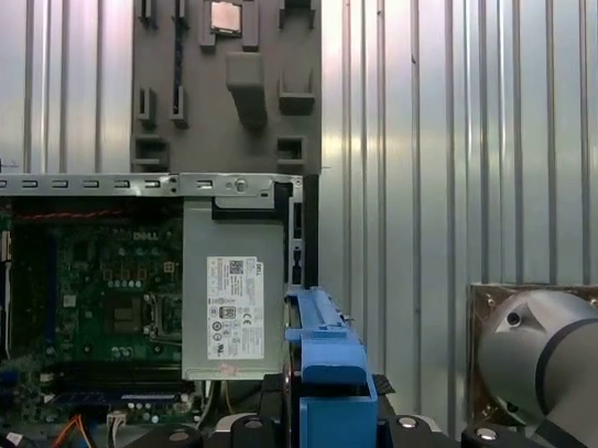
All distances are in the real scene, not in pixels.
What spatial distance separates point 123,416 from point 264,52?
0.417 m

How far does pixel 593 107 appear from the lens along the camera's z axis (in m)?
0.509

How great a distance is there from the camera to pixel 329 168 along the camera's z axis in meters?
0.496

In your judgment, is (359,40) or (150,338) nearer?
(150,338)

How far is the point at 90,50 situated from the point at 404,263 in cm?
43.0

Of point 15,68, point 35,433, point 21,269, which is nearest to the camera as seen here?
point 21,269

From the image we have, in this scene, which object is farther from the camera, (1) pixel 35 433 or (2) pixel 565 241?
(2) pixel 565 241

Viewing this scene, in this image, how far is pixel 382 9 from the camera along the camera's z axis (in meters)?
0.509

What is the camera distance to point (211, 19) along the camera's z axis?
0.476m

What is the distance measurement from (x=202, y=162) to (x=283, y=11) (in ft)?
0.600

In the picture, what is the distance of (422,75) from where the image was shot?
19.81 inches

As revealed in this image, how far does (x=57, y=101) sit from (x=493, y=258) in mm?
525

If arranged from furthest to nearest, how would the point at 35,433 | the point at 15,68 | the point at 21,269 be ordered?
the point at 15,68 > the point at 35,433 > the point at 21,269

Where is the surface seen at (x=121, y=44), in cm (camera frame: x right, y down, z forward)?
(-20.1, -20.3, 49.1)

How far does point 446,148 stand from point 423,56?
10.9 centimetres

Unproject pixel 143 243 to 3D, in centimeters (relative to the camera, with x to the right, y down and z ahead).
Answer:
(-16.7, 2.1, 46.6)

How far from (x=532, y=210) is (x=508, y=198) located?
0.104ft

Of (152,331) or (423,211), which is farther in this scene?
(423,211)

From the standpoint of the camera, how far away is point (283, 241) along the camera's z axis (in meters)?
0.332

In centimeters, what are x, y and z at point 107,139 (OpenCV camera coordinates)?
(-21.5, -9.5, 48.6)

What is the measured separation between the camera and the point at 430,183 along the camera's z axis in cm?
49.9

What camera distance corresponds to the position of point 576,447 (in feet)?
1.039

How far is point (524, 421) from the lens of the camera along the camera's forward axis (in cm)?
45.7
